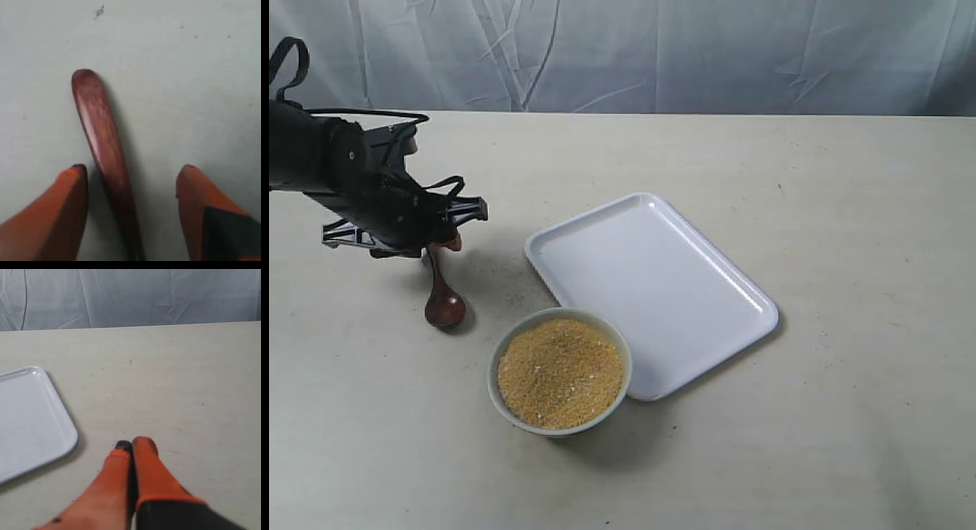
Left of the end effector or right of it, where's the handle @ (x=102, y=134)? Return JSON.
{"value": "left"}

Homework: in the wrist camera image, how far above or below the gripper axis is the handle @ (x=102, y=134)? In inches, please. Return JSON. Count up as positive.
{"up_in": 0.8}

What forward distance along the gripper's pointing direction separates the fingertips from the handle @ (x=102, y=134)? In inches, please. Return JSON.
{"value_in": 0.3}

